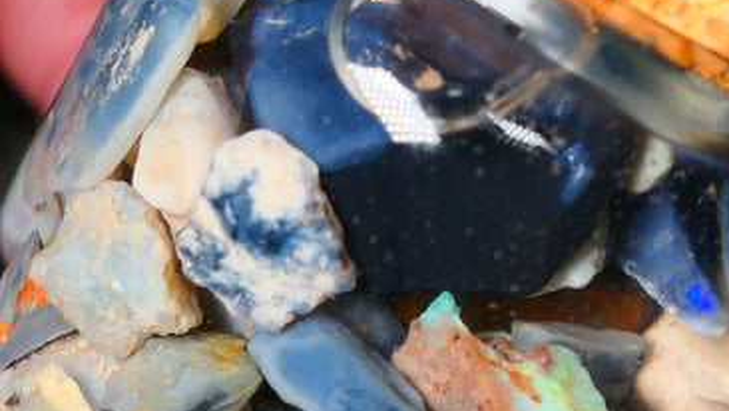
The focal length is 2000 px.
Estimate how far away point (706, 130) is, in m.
0.117
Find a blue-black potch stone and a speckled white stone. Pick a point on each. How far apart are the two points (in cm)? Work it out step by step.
Blue-black potch stone: pixel (405, 146), depth ≈ 11.4 cm
Speckled white stone: pixel (265, 234), depth ≈ 11.4 cm
Offset in the image plane ≈ 0.9 cm
Depth offset = 11.4 - 11.4 = 0.0 cm
Distance = √(offset in the image plane² + depth offset²) = √(0.9² + 0.0²) = 0.9 cm
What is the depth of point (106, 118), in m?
0.124
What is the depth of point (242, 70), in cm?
11.8
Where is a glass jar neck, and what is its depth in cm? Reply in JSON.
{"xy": [552, 6], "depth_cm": 11.4}
